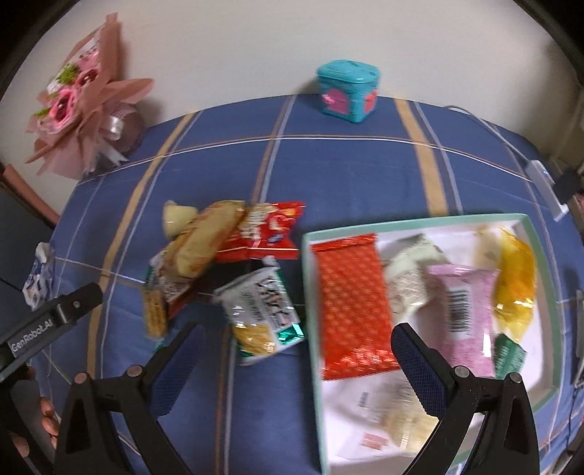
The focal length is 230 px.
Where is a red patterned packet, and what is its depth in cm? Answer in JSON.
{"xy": [356, 320], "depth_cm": 16.6}
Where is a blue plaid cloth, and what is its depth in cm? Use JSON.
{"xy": [414, 160], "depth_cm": 24.7}
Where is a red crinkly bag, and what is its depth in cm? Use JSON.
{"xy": [260, 235], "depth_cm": 18.3}
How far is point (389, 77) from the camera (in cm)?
28.8
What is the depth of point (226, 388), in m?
0.174
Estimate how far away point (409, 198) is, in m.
0.226
